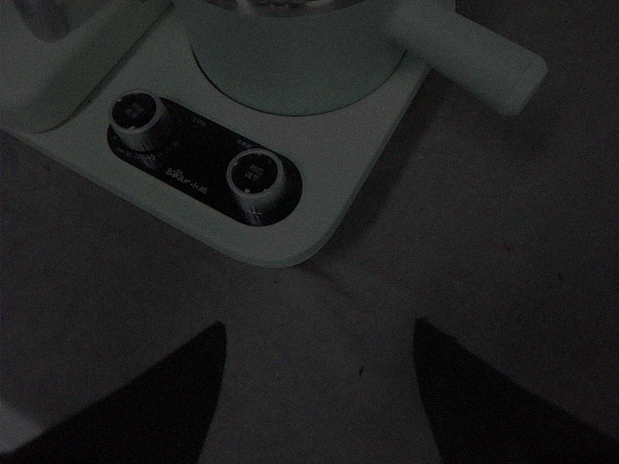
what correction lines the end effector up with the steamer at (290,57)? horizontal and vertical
Needs 0.015 meters left and 0.074 meters up to point at the steamer at (290,57).

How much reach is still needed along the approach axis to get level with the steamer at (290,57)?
I'd say 0.148 meters.

